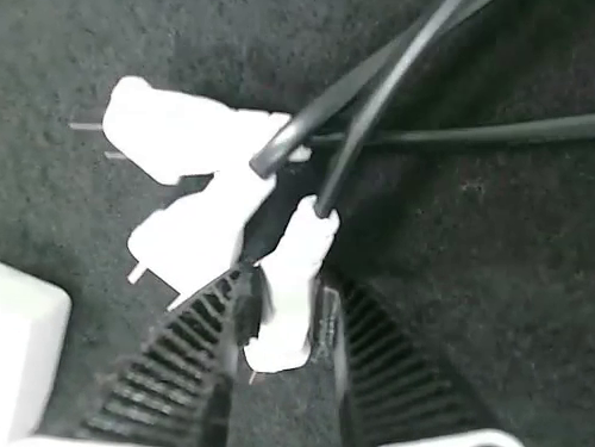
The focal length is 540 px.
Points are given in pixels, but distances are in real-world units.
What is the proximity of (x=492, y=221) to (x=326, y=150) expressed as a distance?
38 mm

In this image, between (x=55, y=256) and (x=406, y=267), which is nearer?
(x=406, y=267)

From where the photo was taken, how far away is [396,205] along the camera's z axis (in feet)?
0.38

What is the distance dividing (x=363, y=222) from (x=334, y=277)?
1.4cm

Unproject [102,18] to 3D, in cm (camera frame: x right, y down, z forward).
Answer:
(-4.3, -4.5, 12.1)

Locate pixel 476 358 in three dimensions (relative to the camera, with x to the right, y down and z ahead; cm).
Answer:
(4.1, 3.1, 12.2)

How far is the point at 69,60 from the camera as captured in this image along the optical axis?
0.13 m

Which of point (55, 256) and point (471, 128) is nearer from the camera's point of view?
point (471, 128)

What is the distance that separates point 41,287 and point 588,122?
0.452 ft

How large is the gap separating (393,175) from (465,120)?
0.73 inches

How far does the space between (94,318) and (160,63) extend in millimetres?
73

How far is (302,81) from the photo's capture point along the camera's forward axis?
113mm

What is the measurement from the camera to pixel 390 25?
10.4cm

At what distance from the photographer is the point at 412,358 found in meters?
0.10

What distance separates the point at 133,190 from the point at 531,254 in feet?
0.30

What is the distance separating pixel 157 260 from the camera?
119mm

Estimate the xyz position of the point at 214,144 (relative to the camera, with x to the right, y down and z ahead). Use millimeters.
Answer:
(-16, -15, 105)

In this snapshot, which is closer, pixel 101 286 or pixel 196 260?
pixel 196 260

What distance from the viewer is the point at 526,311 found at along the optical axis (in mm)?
115

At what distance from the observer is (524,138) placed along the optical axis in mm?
104

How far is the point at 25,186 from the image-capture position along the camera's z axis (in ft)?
0.47
